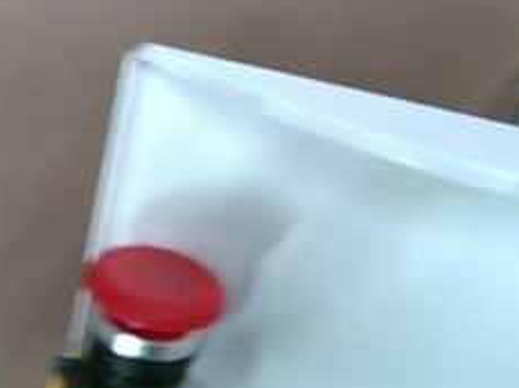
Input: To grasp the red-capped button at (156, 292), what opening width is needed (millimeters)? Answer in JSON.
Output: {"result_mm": 36}
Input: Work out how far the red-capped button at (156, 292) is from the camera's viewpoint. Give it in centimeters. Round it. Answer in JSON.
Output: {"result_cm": 24}
